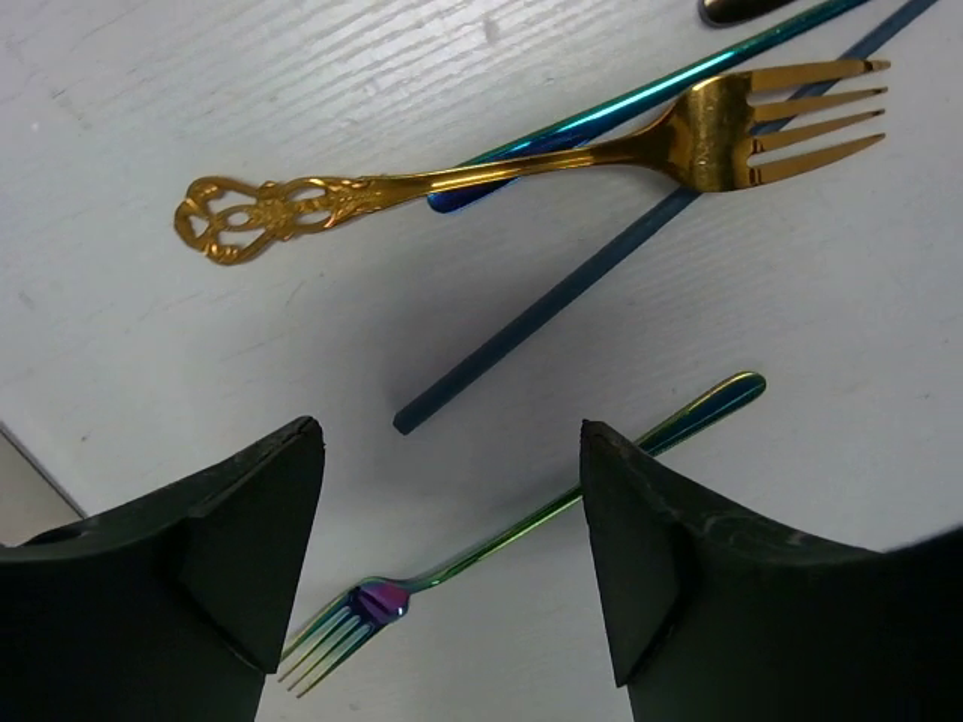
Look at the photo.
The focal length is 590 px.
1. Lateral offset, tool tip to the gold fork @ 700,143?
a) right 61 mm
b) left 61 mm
a
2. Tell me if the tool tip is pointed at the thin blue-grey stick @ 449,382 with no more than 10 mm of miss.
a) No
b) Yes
a
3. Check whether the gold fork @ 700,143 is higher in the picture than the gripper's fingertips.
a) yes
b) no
a
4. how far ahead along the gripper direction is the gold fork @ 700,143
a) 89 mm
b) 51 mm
b
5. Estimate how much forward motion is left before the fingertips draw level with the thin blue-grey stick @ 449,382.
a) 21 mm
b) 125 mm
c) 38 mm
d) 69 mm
c
